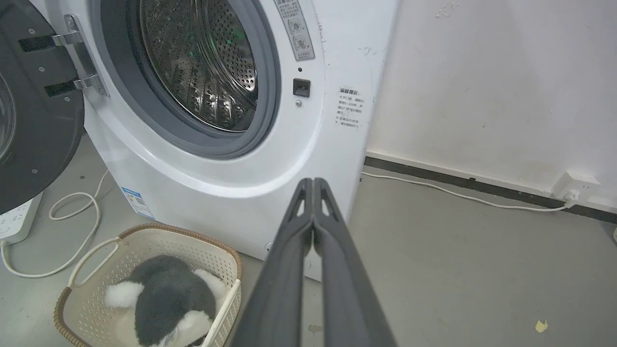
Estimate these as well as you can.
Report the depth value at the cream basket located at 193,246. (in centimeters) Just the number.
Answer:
53
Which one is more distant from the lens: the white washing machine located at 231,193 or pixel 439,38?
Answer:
pixel 439,38
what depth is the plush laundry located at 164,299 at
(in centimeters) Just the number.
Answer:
42
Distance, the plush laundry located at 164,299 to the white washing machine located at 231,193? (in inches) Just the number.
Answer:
9
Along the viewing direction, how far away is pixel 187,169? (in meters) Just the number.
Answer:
0.50
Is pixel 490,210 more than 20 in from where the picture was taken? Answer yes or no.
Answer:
Yes.
